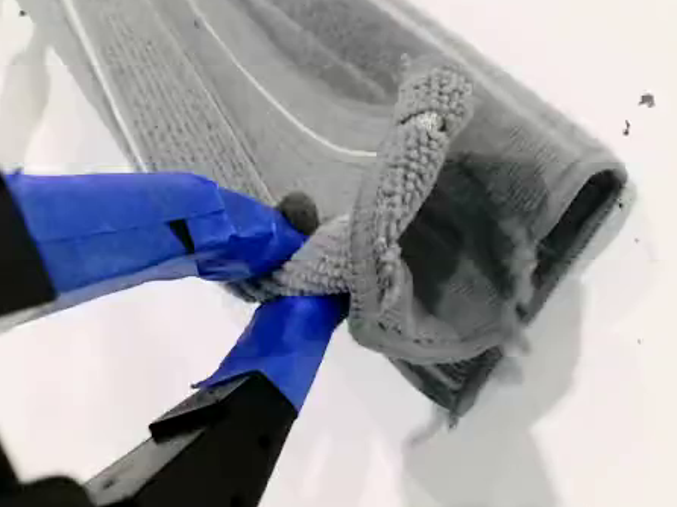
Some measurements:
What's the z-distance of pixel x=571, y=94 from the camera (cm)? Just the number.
19
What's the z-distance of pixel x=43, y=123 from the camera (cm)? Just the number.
36
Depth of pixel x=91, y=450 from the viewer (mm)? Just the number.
305
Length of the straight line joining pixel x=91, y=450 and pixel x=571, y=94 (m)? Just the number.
0.24
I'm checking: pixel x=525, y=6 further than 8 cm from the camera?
yep
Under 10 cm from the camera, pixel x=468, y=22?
nope
